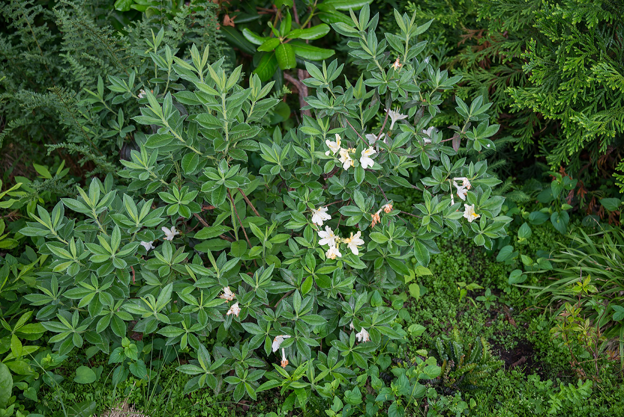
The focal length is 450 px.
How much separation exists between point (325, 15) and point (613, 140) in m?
1.93

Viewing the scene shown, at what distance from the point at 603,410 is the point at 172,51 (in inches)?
107

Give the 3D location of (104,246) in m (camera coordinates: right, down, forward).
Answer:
(-0.84, 0.15, 1.82)

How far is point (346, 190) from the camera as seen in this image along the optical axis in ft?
6.98

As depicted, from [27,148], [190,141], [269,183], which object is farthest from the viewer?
[27,148]

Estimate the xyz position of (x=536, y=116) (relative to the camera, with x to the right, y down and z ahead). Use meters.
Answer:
(1.46, -0.60, 2.93)

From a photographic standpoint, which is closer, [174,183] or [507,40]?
[174,183]

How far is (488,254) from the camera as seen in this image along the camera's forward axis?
9.71 ft

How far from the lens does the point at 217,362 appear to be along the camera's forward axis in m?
1.96

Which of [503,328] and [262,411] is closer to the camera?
[262,411]

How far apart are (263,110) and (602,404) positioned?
2.13 m

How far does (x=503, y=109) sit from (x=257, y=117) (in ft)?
6.09

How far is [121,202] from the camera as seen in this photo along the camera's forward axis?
219 cm

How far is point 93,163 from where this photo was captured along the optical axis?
3047mm

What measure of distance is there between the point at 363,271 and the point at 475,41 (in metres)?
1.88

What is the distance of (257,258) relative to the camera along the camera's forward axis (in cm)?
226

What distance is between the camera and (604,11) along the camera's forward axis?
2344 mm

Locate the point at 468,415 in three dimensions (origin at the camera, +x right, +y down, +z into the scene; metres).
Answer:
(0.74, 0.98, 2.14)

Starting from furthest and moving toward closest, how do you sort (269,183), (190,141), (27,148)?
(27,148) → (269,183) → (190,141)

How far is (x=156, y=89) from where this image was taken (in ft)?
7.62

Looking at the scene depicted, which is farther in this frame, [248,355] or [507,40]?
[507,40]

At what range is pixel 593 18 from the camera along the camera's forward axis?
7.48 feet

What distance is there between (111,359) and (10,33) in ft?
9.00
